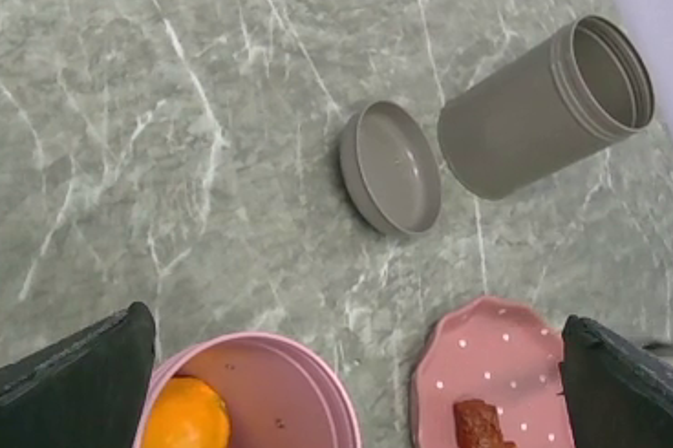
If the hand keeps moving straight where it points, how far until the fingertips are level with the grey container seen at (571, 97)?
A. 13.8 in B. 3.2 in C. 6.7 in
A
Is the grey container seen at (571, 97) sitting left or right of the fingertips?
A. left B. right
B
